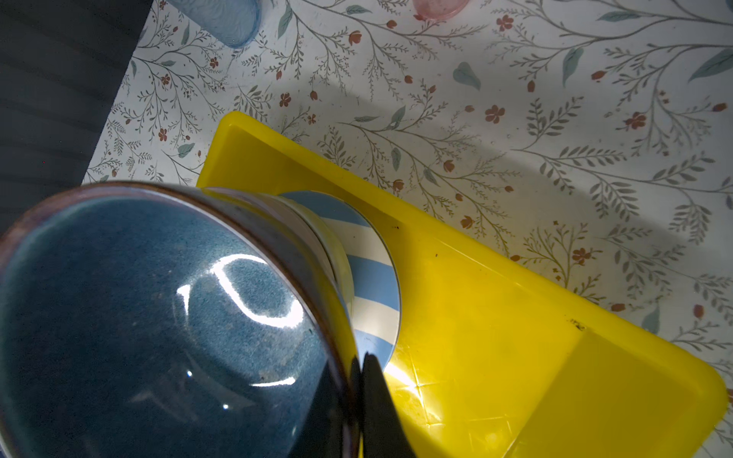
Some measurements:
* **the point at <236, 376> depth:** 138 mm
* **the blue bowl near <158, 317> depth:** 129 mm
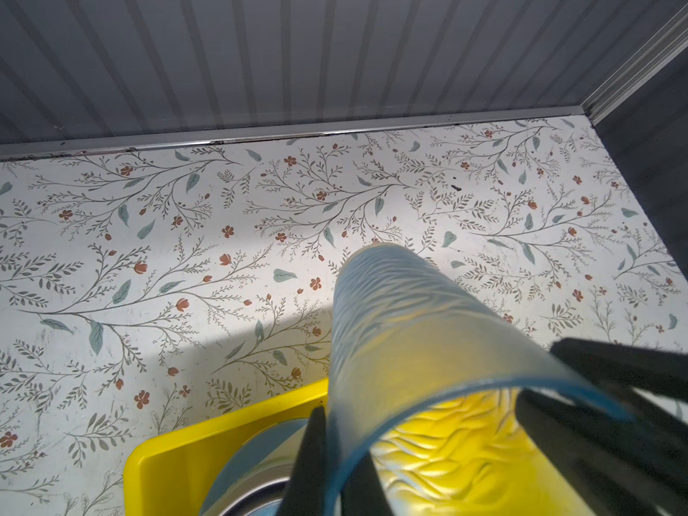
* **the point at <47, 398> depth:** 304 mm
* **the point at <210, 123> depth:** 473 mm
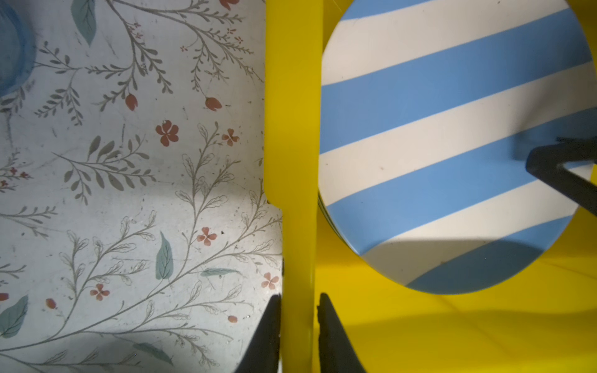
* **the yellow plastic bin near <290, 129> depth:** 74 mm
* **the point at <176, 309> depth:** 168 mm
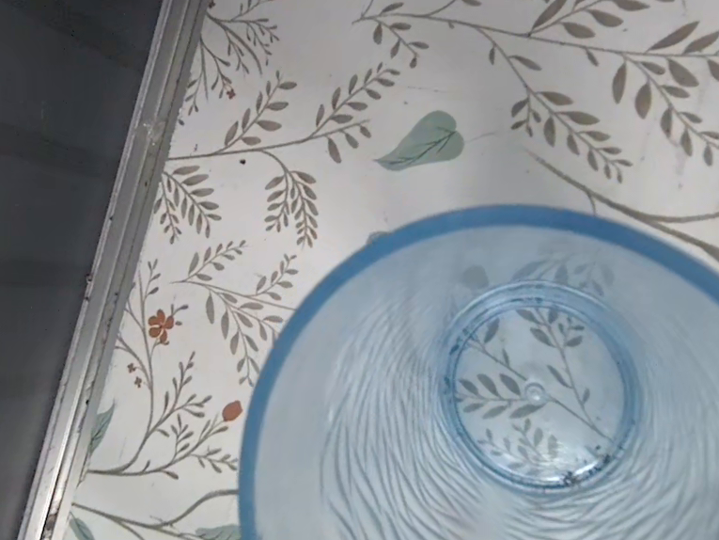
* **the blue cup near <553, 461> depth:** 223 mm
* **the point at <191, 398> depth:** 264 mm
